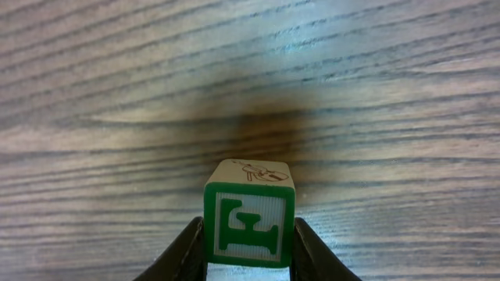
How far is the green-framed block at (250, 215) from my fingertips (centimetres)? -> roughly 1.7 cm
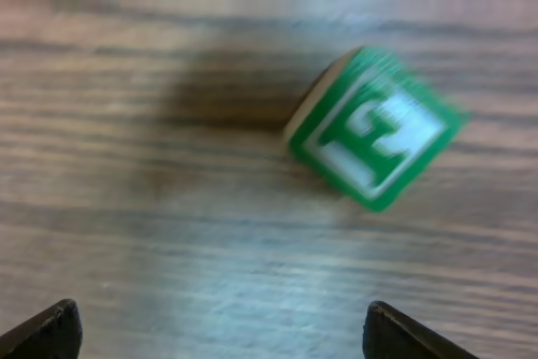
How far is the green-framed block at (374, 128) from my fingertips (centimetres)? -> roughly 6.3 cm
